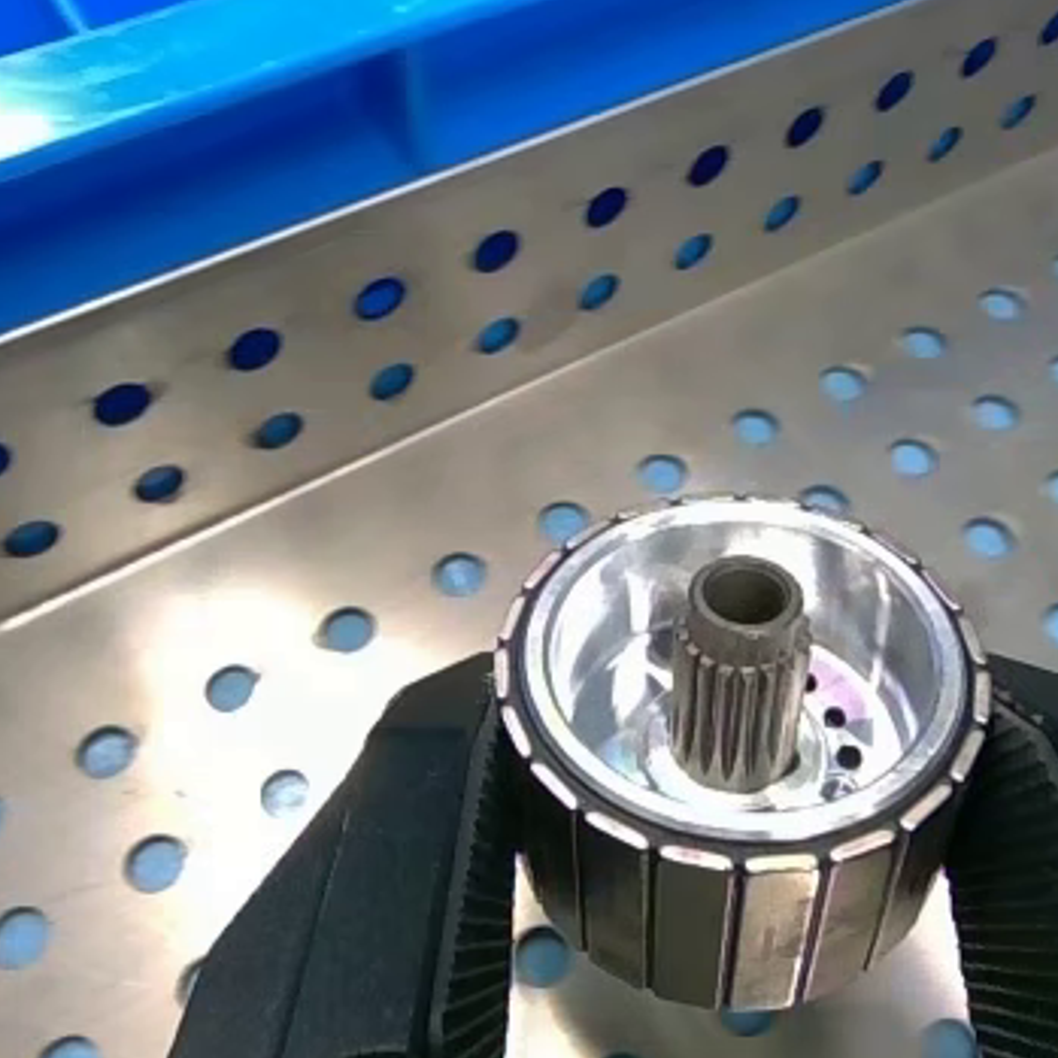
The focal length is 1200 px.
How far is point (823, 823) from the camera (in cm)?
7.8
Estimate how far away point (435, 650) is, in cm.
15.9
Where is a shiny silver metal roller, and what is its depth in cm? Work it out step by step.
Position in the image: (741, 783)
Opposite edges: (741, 498), (741, 1007)
Size in pixels = 1007 − 498 = 509 px
True size ≈ 3.9 cm
Distance = focal length × true size ÷ size in pixels = 1200 × 3.9 ÷ 509 = 9.2 cm
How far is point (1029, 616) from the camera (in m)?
0.166
